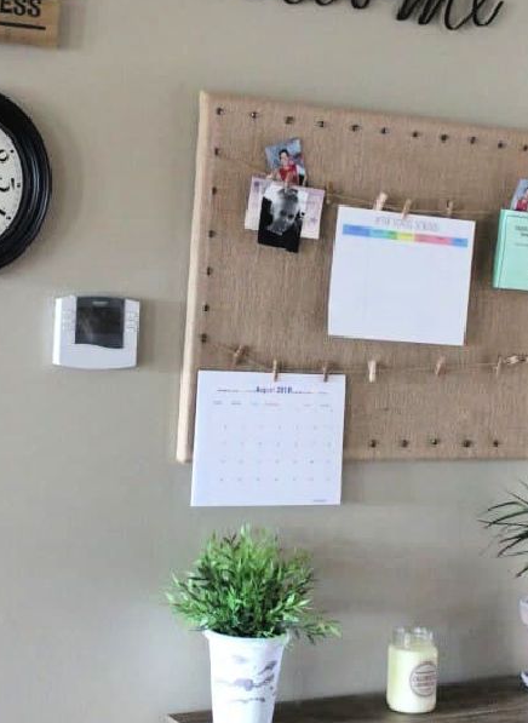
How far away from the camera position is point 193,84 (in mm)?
2250

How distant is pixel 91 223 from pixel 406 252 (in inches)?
22.3

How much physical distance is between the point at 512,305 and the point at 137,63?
0.82 m

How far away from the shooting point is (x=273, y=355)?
2314 millimetres

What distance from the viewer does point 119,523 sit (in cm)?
223

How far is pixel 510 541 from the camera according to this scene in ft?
8.48

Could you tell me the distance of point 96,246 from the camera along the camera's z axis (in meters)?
2.19

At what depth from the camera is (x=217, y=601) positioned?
2.17 metres

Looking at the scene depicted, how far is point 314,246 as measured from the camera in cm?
234

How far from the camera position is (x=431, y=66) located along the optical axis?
97.0 inches

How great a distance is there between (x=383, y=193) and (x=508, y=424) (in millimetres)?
498

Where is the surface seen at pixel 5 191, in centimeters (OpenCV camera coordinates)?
(-39, -26, 209)

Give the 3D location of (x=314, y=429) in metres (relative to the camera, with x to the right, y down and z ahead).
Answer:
(0.08, 0.11, 2.35)

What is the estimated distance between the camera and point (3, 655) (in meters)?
2.15

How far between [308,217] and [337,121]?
173 mm

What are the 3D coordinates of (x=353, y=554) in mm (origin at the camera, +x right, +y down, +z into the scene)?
(155, 334, 2435)

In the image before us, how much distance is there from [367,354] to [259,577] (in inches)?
18.0

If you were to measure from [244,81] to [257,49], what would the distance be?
62mm
